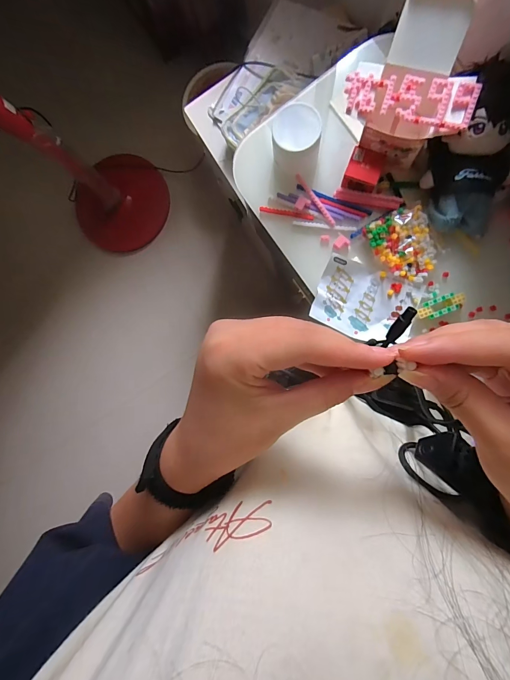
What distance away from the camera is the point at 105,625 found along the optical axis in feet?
0.53

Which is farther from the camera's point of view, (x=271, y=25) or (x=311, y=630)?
(x=271, y=25)

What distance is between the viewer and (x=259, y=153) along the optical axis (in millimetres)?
561

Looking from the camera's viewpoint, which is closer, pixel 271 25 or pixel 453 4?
pixel 453 4

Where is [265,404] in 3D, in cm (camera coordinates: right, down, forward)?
(0.6, 3.3, 16.3)

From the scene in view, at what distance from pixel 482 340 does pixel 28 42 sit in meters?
1.52

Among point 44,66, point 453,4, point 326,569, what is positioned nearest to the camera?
point 326,569

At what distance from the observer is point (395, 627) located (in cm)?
14.0

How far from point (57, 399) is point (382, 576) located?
156.5cm

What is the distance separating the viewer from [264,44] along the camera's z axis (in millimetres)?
723

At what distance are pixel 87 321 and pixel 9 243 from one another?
38.4 cm

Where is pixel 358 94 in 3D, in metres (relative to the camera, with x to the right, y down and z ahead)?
(0.148, -0.350, 0.455)

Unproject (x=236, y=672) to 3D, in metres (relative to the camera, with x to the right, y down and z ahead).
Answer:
(-0.007, 0.131, 0.125)

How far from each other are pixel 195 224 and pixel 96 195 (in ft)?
1.29

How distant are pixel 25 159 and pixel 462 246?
4.498ft

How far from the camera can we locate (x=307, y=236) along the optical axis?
1.839 ft

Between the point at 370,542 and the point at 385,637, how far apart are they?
40 millimetres

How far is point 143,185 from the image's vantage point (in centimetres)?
130.0

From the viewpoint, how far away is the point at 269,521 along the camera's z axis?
174 millimetres

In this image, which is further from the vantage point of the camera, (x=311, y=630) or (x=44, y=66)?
(x=44, y=66)

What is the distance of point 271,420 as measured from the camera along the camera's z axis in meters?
0.17

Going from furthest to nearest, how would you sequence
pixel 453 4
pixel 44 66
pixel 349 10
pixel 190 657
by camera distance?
pixel 44 66
pixel 349 10
pixel 453 4
pixel 190 657

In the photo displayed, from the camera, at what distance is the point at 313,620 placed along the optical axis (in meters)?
0.14
